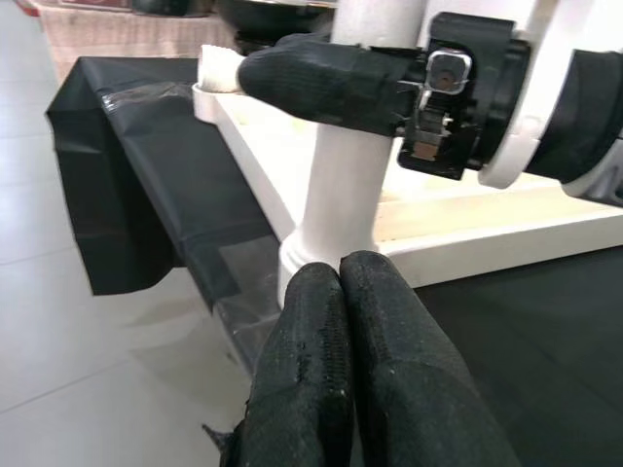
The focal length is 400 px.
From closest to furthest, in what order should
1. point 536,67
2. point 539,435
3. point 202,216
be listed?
point 536,67 → point 539,435 → point 202,216

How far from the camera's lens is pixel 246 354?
0.686ft

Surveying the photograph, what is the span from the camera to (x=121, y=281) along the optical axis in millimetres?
830

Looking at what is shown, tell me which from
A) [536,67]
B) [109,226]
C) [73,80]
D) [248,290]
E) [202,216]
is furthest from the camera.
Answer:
[109,226]

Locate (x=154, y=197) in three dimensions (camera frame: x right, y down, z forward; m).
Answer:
(-0.143, -0.030, 0.339)

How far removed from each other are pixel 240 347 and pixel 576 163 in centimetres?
17.6

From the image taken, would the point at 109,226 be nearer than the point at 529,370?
No

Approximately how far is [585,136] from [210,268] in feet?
0.703

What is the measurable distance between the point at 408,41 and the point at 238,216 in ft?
0.650

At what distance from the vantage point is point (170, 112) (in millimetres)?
456

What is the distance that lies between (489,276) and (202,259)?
0.208 meters

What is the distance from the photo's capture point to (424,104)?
0.459 ft

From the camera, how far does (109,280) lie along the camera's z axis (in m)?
0.820

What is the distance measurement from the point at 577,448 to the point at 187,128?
0.426 m

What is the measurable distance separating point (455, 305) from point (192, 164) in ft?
0.861

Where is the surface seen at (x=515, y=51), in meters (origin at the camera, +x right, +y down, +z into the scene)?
(0.065, -0.060, 0.130)

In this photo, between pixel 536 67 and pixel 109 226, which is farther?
pixel 109 226

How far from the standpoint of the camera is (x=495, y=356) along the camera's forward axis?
235 millimetres

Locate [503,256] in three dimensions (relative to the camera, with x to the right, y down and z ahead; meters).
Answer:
(0.135, 0.018, 0.288)

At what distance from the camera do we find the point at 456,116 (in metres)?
0.139

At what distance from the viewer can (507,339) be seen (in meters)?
0.247

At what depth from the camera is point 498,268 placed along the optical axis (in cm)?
29.6

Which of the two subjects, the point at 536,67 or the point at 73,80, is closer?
the point at 536,67
